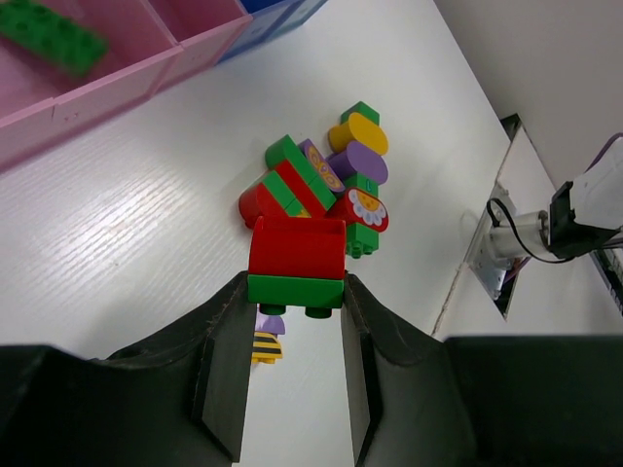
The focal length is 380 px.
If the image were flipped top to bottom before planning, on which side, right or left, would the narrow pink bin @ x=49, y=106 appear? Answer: left
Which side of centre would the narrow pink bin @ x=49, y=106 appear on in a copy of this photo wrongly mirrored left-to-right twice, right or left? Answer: left
